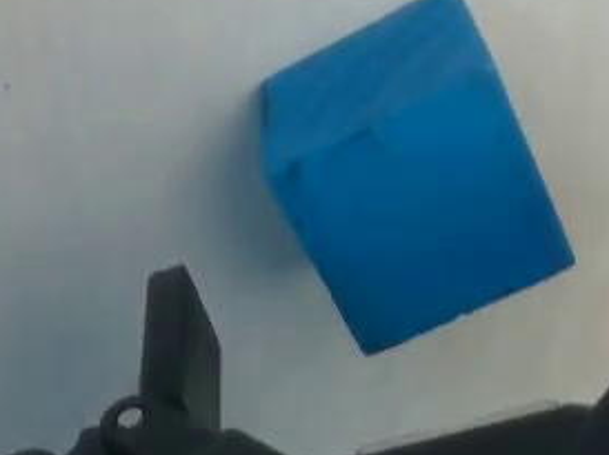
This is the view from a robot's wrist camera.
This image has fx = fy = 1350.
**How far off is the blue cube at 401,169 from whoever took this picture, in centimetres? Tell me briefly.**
26.4 centimeters, roughly.

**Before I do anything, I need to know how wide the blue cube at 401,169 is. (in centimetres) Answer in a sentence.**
I'd say 4.8 centimeters.

